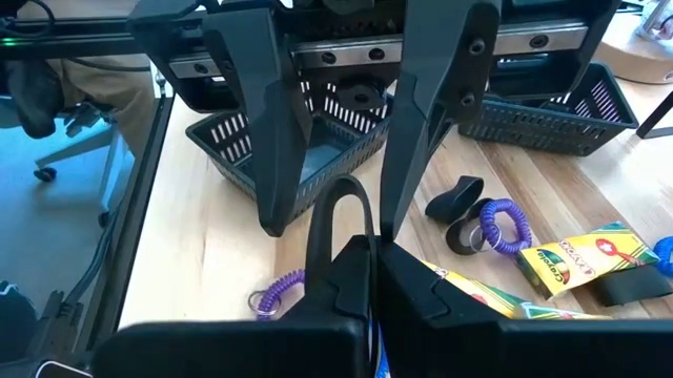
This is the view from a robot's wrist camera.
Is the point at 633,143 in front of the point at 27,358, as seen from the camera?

no

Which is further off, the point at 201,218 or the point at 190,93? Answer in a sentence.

Comparing how far the point at 201,218 and the point at 190,93 are from the camera, the farther is the point at 201,218.

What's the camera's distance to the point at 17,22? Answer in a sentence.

Along the camera's viewing axis, the point at 17,22 is 17.5 inches out.

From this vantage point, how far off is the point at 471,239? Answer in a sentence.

Relative to the camera, the point at 471,239 sits at a depth of 10.0 inches.

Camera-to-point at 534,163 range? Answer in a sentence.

The point at 534,163 appears at a camera distance of 13.2 inches.

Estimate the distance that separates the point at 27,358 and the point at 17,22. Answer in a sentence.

Going straight from the point at 27,358 to the point at 17,22 covers 19.4 inches.

